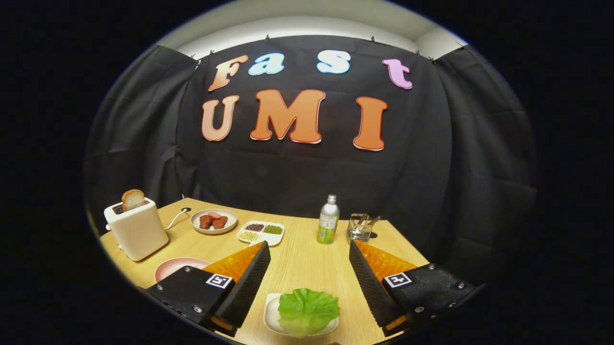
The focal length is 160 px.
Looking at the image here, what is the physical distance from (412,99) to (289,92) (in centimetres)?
65.3

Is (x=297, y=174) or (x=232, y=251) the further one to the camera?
(x=297, y=174)

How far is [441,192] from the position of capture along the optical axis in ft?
2.122

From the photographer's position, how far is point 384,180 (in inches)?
28.07

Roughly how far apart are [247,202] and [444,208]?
1127mm

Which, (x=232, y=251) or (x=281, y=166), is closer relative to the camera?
(x=232, y=251)

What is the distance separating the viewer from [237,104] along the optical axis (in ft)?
2.431

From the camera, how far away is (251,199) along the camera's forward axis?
843 millimetres

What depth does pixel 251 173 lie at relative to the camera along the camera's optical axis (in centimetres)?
81.2

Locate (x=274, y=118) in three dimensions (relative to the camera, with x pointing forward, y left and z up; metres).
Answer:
(0.729, 0.190, 0.351)

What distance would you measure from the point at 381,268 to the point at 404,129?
0.776 metres

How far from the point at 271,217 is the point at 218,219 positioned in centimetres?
23.0

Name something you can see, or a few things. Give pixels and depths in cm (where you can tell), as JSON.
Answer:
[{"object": "small white tray", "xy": [272, 313]}, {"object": "divided dish", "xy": [261, 232], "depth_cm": 50.0}, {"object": "pink plate", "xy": [173, 268]}, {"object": "toaster", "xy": [136, 229]}, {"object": "leafy greens", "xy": [307, 310]}, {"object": "bottle", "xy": [328, 221], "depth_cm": 46.3}]

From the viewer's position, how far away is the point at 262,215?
67.2 centimetres

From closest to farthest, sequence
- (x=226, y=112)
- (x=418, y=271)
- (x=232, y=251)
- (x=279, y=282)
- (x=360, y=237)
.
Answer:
(x=418, y=271)
(x=279, y=282)
(x=232, y=251)
(x=360, y=237)
(x=226, y=112)

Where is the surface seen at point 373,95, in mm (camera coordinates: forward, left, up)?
(638, -307, 480)

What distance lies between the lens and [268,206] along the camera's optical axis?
0.833m

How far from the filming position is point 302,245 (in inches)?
18.13
